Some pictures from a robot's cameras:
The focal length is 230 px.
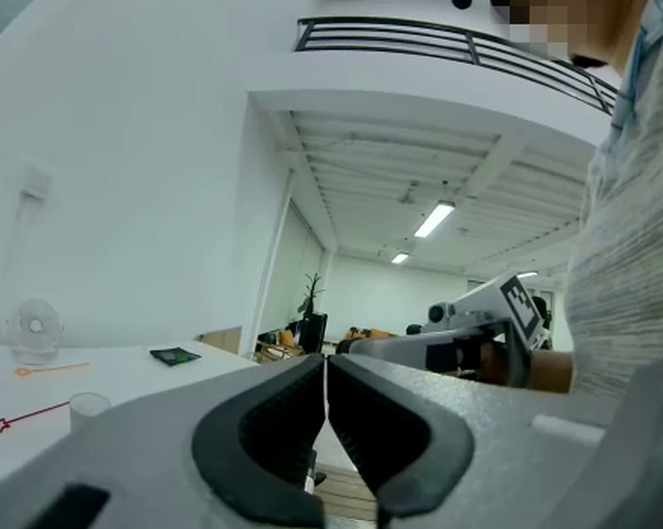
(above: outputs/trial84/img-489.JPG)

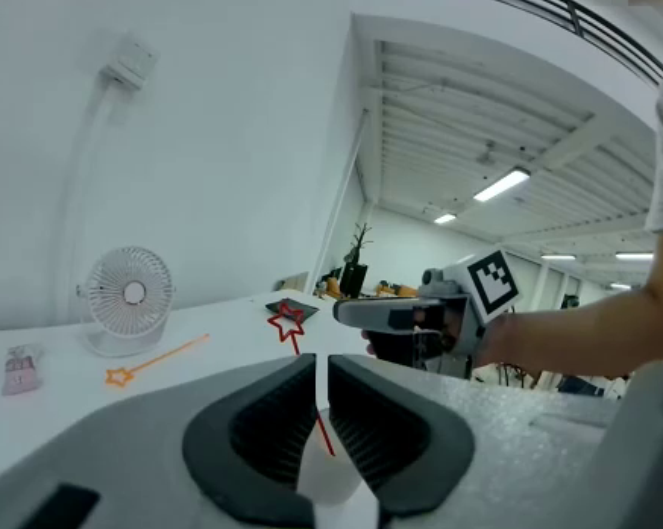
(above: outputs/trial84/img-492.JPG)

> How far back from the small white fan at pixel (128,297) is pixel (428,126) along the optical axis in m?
Approximately 1.98 metres.
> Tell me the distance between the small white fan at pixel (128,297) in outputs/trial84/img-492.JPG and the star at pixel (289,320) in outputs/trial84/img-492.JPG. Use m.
roughly 0.47 metres
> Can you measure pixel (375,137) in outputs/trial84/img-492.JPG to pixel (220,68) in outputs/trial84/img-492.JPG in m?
They're about 2.75 metres apart.
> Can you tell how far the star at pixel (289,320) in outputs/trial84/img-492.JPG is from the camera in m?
0.70 metres or so.
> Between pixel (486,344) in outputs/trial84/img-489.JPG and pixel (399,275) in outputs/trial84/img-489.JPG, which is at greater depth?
Pixel (399,275) in outputs/trial84/img-489.JPG, I'd say.
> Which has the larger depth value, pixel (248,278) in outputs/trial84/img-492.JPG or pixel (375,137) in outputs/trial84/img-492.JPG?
Pixel (375,137) in outputs/trial84/img-492.JPG, by depth.
